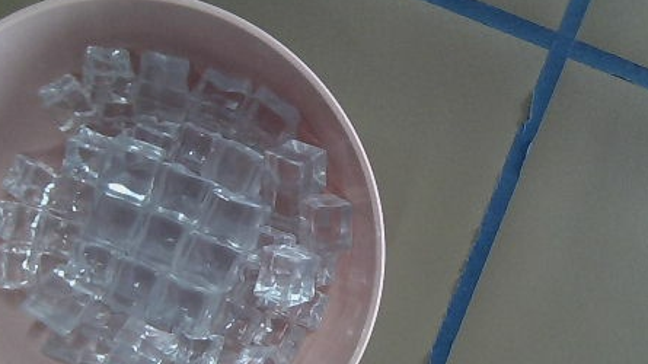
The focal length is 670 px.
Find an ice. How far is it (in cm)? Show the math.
Location: (28, 176)
Edge pixels: (17, 198), (37, 162)
Apparent span = sqrt((37 - 17)**2 + (198 - 162)**2) = 41 px
Actual span ~ 1.9 cm
Depth = focal length * actual span / apparent span = 670 * 1.9 / 41 = 31.0 cm
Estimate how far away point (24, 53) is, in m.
0.279
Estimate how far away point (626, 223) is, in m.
0.366
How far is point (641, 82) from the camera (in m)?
0.359
